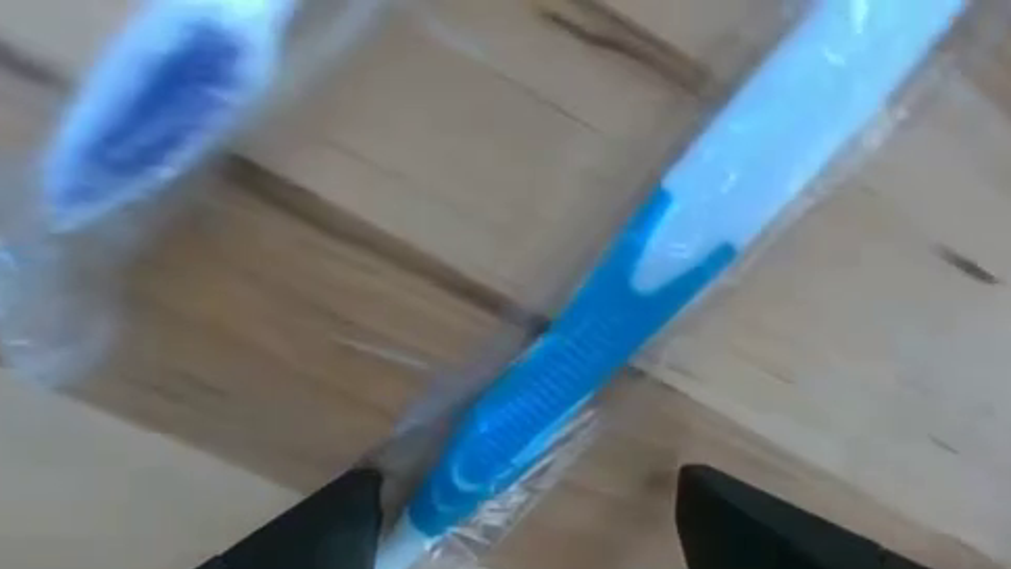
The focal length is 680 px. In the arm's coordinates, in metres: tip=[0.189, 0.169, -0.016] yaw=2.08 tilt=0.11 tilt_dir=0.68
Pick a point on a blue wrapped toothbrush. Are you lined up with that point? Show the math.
Blue wrapped toothbrush: at (576, 357)
Where the gripper would land: (542, 490)
Error right in the picture ≈ 0.003 m
Error up in the picture ≈ 0.026 m
Picture right, in the arm's axes = (cos(yaw), sin(yaw)) = (cos(2.08), sin(2.08)) = (-0.487, 0.873)
Picture up, in the arm's axes = (-sin(yaw), cos(yaw)) = (-0.873, -0.487)
Move = error right × picture right + error up × picture up = 0.003 × (-0.487, 0.873) + 0.026 × (-0.873, -0.487) = (-0.024, -0.010) m
Target = tip + move = (0.189, 0.169) + (-0.024, -0.010) = (0.165, 0.159) m
Distance to move = √((-0.024)² + (-0.010)²) = 0.026 m
Lined up (within 0.02 m)? 0.026 ≥ 0.02, so no
